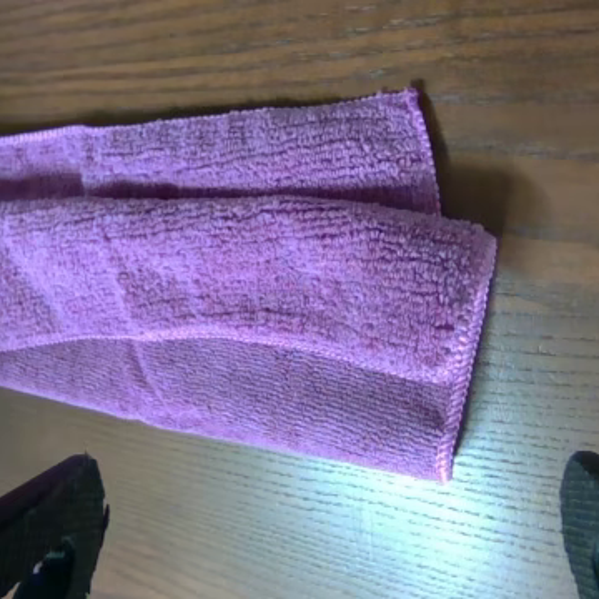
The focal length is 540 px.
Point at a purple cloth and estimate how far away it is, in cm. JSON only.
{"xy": [202, 275], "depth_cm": 19.6}
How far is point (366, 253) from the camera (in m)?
0.165
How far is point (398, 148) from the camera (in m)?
0.172
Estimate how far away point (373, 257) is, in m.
0.164
